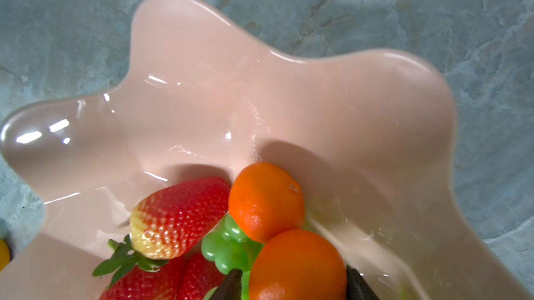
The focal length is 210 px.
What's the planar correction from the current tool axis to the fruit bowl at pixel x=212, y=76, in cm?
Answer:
Left by 3.6cm, up by 7.9cm
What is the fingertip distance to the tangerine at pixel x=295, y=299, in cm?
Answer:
1.7cm
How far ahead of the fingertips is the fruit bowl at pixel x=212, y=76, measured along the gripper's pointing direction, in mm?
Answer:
40mm
